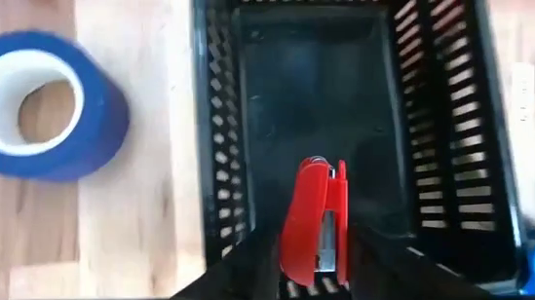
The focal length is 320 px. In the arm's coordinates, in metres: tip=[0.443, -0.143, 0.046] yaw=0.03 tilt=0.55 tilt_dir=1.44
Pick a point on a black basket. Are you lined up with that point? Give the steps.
Black basket: at (353, 81)
Spot straight below the gripper: (315, 229)
Gap right in the image ≈ 0.028 m
Gap up in the image ≈ 0.076 m
Image right, in the arm's axes = (cos(yaw), sin(yaw)) = (cos(0.03), sin(0.03)) = (1.000, 0.030)
Image up, in the arm's axes = (-sin(yaw), cos(yaw)) = (-0.030, 1.000)
Move = gap right × image right + gap up × image up = 0.028 × (1.000, 0.030) + 0.076 × (-0.030, 1.000) = (0.026, 0.077) m
Target = tip + move = (0.443, -0.143) + (0.026, 0.077) = (0.469, -0.066) m
Distance to move = √(0.026² + 0.077²) = 0.081 m
Lined up (within 0.02 m)? 0.081 ≥ 0.02, so no
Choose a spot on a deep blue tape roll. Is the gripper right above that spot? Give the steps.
Deep blue tape roll: at (82, 150)
Spot straight below the gripper: (315, 229)
Gap right in the image ≈ -0.092 m
Gap up in the image ≈ 0.032 m
Image right, in the arm's axes = (cos(yaw), sin(yaw)) = (cos(0.03), sin(0.03)) = (1.000, 0.030)
Image up, in the arm's axes = (-sin(yaw), cos(yaw)) = (-0.030, 1.000)
Move = gap right × image right + gap up × image up = -0.092 × (1.000, 0.030) + 0.032 × (-0.030, 1.000) = (-0.093, 0.029) m
Target = tip + move = (0.443, -0.143) + (-0.093, 0.029) = (0.350, -0.114) m
Distance to move = √((-0.093)² + 0.029²) = 0.097 m
Lined up (within 0.02 m)? 0.097 ≥ 0.02, so no
